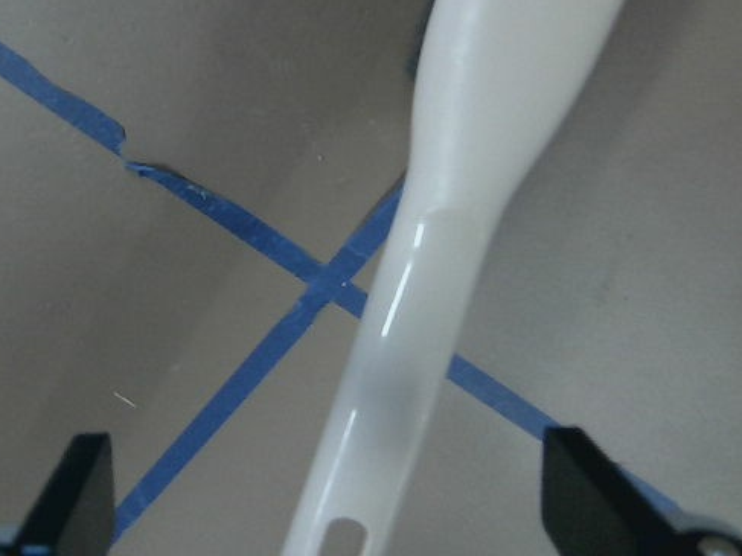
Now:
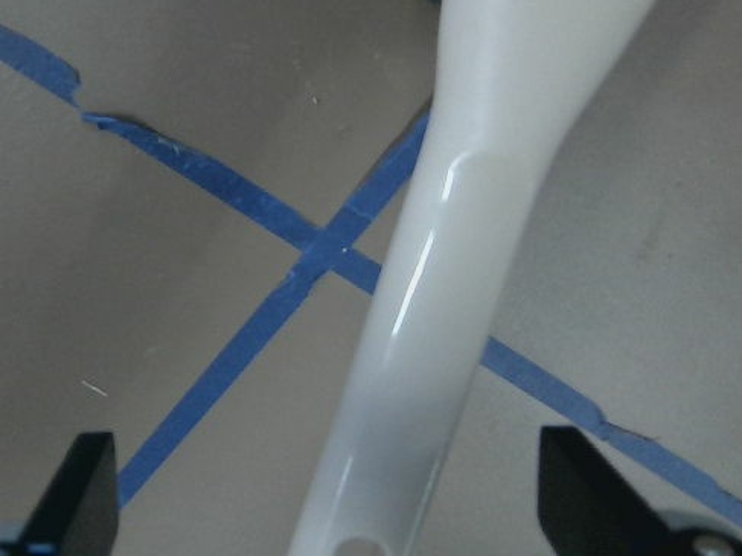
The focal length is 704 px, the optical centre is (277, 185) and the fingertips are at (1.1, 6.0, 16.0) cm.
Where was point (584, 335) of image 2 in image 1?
[553, 366]
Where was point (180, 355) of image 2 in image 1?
[200, 372]
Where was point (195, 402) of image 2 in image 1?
[212, 415]
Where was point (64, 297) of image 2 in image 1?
[102, 318]
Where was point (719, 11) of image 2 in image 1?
[657, 94]
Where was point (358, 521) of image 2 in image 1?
[349, 498]
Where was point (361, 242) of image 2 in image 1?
[358, 278]
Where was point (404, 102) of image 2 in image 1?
[394, 160]
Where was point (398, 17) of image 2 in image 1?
[389, 92]
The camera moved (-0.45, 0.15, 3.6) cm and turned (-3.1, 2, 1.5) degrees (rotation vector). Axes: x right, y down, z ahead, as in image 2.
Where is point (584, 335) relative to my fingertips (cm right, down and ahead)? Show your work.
Match in image 1: (553, 366)
Lens distortion: small
With the camera's turn undone = (553, 366) rotated by (3.1, -2, -1.5) degrees = (526, 317)
Disparity in x = 526 − 584 = -58 px
Pixels from centre = 526 − 277 = 249 px
Depth = (focal length × move right − pixels from centre × move ahead) / disparity = (704 × (-0.45) − 249 × 3.6) / (-58) = (-316.8 − 896.4) / (-58) = -1213.2 / (-58) = 20.9 cm
Right of the camera = (x − centre x) × depth / focal length = (584 − 277) × 20.9 / 704 = 9.1 cm
Down from the camera = (y − centre y) × depth / focal length = (335 − 185) × 20.9 / 704 = 4.5 cm
Offset = (right, down, depth) − fingertips = (9.1, 4.5, 20.9) − (1.1, 6.0, 16.0) = (8.0, -1.5, 4.9) cm
Is that point where the fingertips would close? no
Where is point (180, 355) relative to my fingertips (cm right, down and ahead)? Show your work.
Match in image 1: (200, 372)
Lens distortion: small
With the camera's turn undone = (200, 372) rotated by (3.1, -2, -1.5) degrees = (181, 335)
Disparity in y = 335 − 355 = -20 px
Pixels from centre = 335 − 185 = 150 px
Depth = (focal length × move down − pixels from centre × move ahead) / disparity = (704 × 0.15 − 150 × 3.6) / (-20) = (105.6 − 540) / (-20) = -434.4 / (-20) = 21.7 cm
Right of the camera = (x − centre x) × depth / focal length = (180 − 277) × 21.7 / 704 = -3.0 cm
Down from the camera = (y − centre y) × depth / focal length = (355 − 185) × 21.7 / 704 = 5.2 cm
Offset = (right, down, depth) − fingertips = (-3.0, 5.2, 21.7) − (1.1, 6.0, 16.0) = (-4.1, -0.8, 5.7) cm
Is that point where the fingertips would close? no
